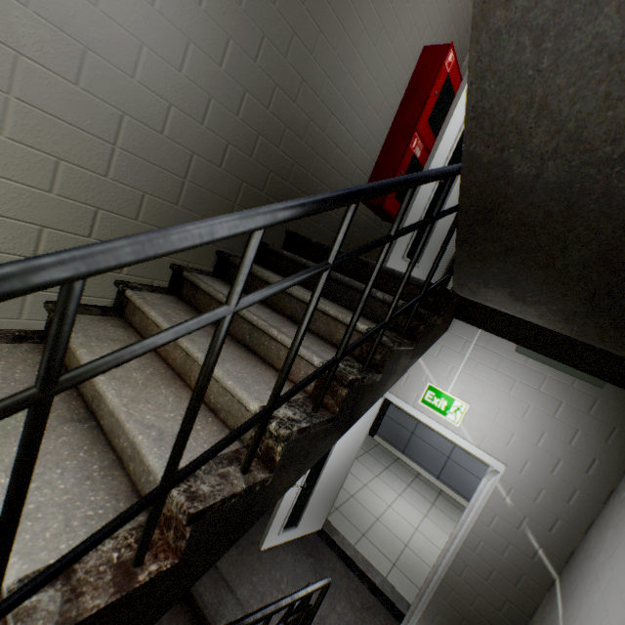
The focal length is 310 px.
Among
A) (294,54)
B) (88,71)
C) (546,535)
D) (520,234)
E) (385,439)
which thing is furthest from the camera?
(385,439)

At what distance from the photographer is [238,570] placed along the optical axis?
3352mm

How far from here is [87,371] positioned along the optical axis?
0.52m

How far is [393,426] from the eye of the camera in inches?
282

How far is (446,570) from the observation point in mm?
3406

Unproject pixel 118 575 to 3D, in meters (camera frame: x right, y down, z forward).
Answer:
(-0.49, 0.67, 0.79)

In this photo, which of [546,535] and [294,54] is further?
[546,535]

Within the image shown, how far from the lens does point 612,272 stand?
1.16m

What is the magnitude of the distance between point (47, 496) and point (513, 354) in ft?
12.1

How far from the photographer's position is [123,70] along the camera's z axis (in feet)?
4.98

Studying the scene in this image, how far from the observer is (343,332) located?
167 cm

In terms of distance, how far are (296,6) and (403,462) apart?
7.45 m

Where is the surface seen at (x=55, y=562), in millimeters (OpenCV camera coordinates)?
(-536, 522, 651)

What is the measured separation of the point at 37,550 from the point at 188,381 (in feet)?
2.34

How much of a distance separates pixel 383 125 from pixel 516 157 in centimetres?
248

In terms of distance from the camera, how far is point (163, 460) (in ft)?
3.16

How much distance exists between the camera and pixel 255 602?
3129mm

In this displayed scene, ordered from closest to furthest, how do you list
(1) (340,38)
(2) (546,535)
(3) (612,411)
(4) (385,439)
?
(1) (340,38)
(3) (612,411)
(2) (546,535)
(4) (385,439)

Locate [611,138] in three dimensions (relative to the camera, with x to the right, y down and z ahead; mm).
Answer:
(828, -482, 864)

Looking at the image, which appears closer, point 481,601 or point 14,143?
point 14,143

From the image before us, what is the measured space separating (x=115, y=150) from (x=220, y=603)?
12.8ft

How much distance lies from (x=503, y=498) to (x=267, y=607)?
109 inches

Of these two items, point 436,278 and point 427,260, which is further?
point 436,278
